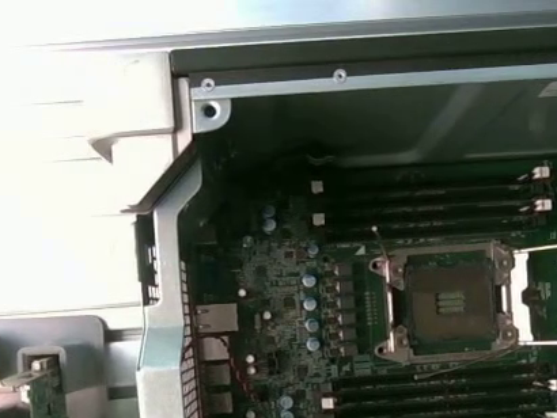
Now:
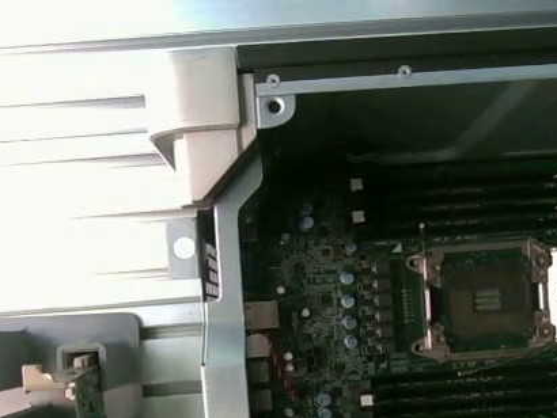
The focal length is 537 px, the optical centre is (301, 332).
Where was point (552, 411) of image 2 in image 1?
[516, 414]
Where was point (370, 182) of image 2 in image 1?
[331, 184]
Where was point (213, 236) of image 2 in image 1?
[154, 240]
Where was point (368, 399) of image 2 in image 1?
[329, 402]
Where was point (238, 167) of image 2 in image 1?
[176, 171]
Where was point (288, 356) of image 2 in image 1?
[250, 358]
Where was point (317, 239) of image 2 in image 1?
[280, 242]
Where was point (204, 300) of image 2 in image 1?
[145, 304]
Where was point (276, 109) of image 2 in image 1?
[212, 113]
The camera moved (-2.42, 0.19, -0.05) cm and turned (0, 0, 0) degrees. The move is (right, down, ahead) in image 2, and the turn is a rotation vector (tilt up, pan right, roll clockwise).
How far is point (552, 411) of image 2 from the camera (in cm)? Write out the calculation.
Same point in image 1: (516, 414)
Lens distortion: small
With the camera's turn undone = (516, 414) rotated by (0, 0, 0) degrees = (516, 414)
Parallax in x = 516 - 552 = -36 px
Pixels from centre = 516 - 301 = 215 px
Depth = (focal length * move right - pixels from centre * move ahead) / parallax = (537 * (-2.42) - 215 * (-0.05)) / (-36) = (-1299.54 - (-10.75)) / (-36) = -1288.79 / (-36) = 35.8 cm
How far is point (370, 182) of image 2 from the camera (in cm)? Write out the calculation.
Same point in image 1: (331, 184)
Lens distortion: small
With the camera's turn undone = (331, 184) rotated by (0, 0, 0) degrees = (331, 184)
Parallax in x = 331 - 370 = -39 px
Pixels from centre = 331 - 301 = 30 px
Depth = (focal length * move right - pixels from centre * move ahead) / parallax = (537 * (-2.42) - 30 * (-0.05)) / (-39) = (-1299.54 - (-1.5)) / (-39) = -1298.04 / (-39) = 33.3 cm
